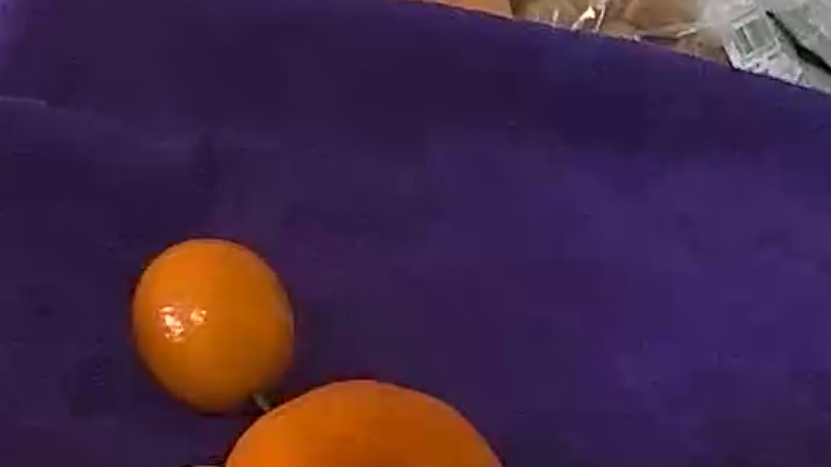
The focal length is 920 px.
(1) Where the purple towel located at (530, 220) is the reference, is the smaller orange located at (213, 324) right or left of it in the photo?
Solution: left
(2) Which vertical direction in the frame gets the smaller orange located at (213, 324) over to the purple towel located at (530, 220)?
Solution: up
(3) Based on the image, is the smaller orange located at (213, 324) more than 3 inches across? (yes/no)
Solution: no
